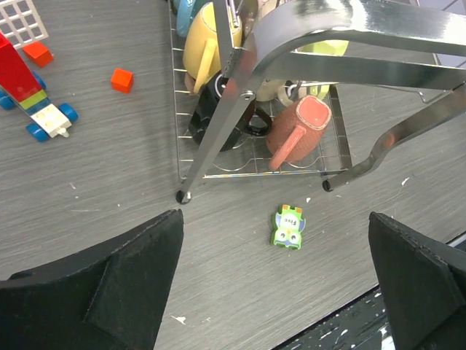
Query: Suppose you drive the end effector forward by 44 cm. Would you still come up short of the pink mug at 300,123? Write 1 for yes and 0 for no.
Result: 0
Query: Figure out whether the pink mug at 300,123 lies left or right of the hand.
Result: right
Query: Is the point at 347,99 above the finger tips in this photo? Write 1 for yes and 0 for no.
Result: 1
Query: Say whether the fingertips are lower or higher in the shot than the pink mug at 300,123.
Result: lower
